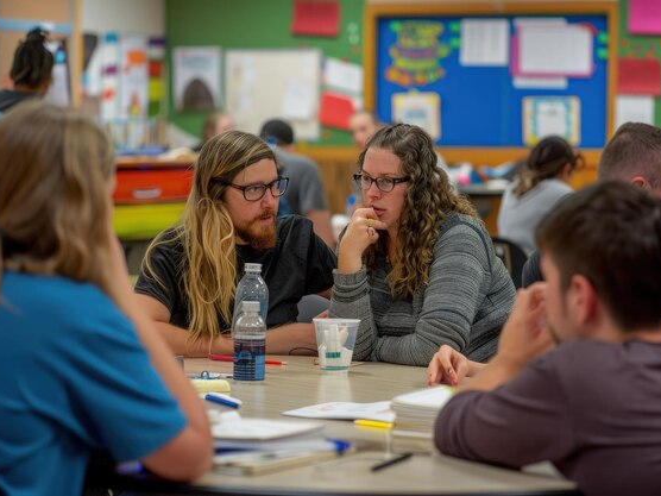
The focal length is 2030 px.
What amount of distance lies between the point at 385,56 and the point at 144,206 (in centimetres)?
580

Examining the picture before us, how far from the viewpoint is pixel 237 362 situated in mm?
4676

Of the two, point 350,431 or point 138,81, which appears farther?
point 138,81

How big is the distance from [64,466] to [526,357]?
0.92 meters

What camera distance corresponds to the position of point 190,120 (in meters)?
17.6

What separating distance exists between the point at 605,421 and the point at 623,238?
0.29 metres

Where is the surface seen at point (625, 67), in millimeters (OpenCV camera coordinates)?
(2360, -1444, 16193)

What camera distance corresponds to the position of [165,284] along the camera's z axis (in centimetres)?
540

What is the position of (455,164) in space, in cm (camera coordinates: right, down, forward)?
(102, -68, 1654)

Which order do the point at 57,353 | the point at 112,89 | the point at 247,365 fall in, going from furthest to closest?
the point at 112,89
the point at 247,365
the point at 57,353

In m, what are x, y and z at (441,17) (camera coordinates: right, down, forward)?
(0.92, -1.90, 16.72)

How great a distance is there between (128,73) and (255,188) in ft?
35.9

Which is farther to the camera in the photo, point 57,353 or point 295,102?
point 295,102

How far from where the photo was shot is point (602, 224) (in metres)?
3.11

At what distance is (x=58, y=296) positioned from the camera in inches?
116

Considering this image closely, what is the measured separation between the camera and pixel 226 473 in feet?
10.3

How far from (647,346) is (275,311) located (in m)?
2.68

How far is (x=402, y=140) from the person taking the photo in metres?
5.58

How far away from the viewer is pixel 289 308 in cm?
573

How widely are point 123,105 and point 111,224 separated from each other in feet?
42.6

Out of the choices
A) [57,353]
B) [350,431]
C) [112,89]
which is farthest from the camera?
[112,89]

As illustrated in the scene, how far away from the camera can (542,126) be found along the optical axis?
16461 millimetres

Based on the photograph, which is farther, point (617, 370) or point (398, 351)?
point (398, 351)
